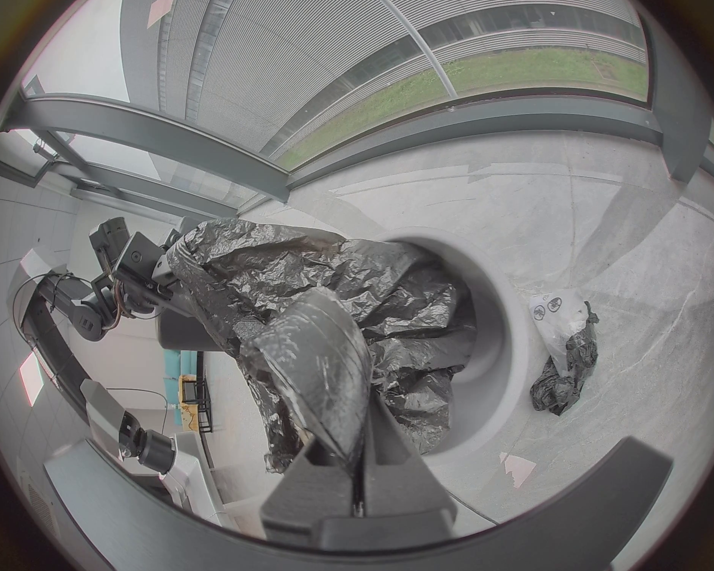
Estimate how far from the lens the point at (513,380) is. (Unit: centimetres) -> 10.4 centimetres.
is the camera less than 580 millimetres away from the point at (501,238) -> Yes.
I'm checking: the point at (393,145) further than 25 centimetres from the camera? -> Yes.
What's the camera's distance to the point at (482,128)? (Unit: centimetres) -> 33.1 centimetres.
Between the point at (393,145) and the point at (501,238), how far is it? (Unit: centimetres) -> 40.9 centimetres.
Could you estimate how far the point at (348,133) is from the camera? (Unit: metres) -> 0.595 metres.
